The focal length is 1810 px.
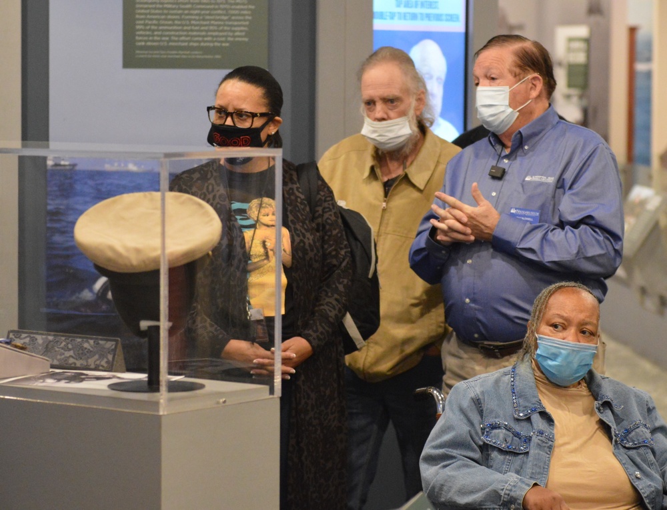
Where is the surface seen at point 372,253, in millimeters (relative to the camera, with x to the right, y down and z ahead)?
(128, -7, 5953)

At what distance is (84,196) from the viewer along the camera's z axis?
12.3 feet

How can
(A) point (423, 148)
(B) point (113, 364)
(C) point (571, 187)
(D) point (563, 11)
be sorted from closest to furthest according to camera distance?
(B) point (113, 364), (C) point (571, 187), (A) point (423, 148), (D) point (563, 11)

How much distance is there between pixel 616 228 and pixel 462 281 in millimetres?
550

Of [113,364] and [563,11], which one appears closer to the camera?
[113,364]

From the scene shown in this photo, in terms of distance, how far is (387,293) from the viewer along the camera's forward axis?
6.80 metres

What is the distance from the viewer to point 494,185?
612cm

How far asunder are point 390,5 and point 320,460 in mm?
3336

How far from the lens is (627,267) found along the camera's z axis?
18.2m

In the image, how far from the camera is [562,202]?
5.83 m

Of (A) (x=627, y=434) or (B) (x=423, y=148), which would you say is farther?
(B) (x=423, y=148)

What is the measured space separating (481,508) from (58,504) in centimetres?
116

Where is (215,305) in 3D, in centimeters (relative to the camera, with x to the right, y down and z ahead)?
(-25, 10, 380)

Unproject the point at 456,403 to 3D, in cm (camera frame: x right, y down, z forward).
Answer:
(32, 39, 472)

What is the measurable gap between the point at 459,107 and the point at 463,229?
110 inches

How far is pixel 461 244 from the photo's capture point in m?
6.07

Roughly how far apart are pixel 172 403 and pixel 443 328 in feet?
10.7

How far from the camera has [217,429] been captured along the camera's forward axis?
3.74m

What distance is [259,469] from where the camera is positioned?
3.90m

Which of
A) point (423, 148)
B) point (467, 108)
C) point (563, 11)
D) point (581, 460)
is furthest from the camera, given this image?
point (563, 11)

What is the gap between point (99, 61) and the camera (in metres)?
7.83

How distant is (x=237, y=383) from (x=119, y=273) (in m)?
0.40

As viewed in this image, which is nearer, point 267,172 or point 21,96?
point 267,172
